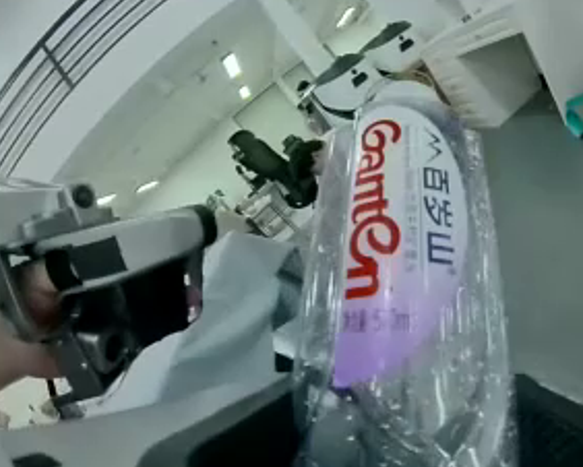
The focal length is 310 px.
Distance of the spot at column 135, row 203 from the lens (m)? Roughly is fine. -> Roughly 6.2 m from the viewpoint.
Give me the range from the camera to the spot at column 149, row 52. Measure in m. Roughly is fine. -> 3.1 m or so.
How far apart are the spot at column 462, row 52 and the spot at column 166, row 228 in real space, point to point (m)? Roughly is fine. -> Straight line: 2.1 m.
I'd like the distance from the camera to the spot at column 486, row 135. Measure in m. Roughly is fine. -> 1.8 m.
Calculate the distance from the spot at column 135, row 203 to the spot at column 536, row 331. Measure in m. Roughly is fine. -> Approximately 6.7 m.
please estimate depth for the spot at column 536, row 331
Measure in m. Roughly is fine. -> The spot at column 536, row 331 sits about 0.7 m away.
Which one is farther, camera-wise: the spot at column 125, row 129 or the spot at column 166, row 228? -> the spot at column 125, row 129
